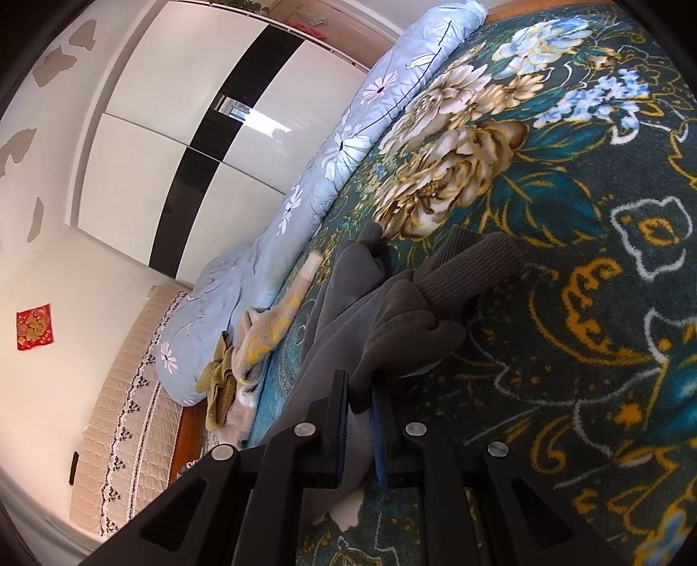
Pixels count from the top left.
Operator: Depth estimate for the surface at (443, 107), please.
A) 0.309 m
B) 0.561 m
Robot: A
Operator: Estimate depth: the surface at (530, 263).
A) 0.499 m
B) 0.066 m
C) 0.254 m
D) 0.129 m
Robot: D
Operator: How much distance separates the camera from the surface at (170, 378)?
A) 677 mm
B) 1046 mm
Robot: B
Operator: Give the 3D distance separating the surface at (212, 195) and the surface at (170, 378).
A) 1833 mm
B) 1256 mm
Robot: B
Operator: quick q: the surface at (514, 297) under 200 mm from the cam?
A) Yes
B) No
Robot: A
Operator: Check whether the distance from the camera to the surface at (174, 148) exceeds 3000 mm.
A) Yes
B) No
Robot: B
